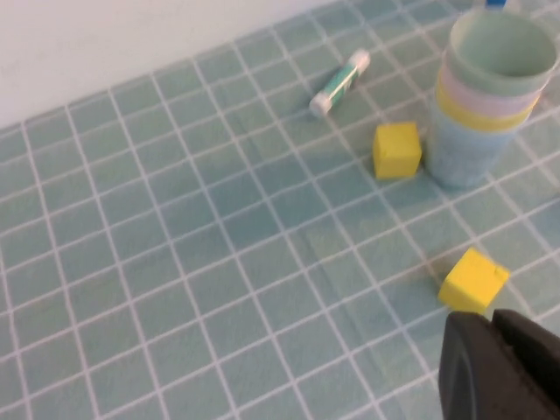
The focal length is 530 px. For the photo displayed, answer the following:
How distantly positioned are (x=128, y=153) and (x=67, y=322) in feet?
0.596

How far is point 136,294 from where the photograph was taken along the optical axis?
1.518 ft

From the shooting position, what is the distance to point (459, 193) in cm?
49.3

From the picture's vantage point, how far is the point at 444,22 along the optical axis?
61.4 cm

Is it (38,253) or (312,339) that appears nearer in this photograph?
(312,339)

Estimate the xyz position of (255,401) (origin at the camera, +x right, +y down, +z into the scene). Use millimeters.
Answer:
(-20, 141, 408)

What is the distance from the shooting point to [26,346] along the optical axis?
0.444 m

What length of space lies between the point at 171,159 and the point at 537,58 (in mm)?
337

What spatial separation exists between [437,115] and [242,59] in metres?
0.266

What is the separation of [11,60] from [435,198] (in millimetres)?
429

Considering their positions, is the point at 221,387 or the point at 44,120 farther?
the point at 44,120

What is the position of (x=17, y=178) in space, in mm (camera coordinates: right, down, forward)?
(-266, -39, 540)

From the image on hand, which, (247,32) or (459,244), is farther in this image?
(247,32)

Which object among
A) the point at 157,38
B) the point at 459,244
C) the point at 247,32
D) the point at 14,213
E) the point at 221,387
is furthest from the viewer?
the point at 247,32

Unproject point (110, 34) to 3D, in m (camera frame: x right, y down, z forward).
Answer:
(-0.176, -0.187, 0.551)

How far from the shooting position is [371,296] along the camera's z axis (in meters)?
0.447

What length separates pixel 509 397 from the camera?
8.1 cm

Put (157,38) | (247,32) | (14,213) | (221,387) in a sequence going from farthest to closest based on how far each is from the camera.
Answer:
(247,32) > (157,38) > (14,213) > (221,387)

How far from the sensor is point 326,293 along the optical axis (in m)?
0.450

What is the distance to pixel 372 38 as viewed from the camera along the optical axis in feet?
1.995

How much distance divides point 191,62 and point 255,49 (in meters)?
0.074

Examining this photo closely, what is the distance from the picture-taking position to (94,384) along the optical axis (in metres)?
0.423

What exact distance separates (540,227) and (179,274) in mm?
318
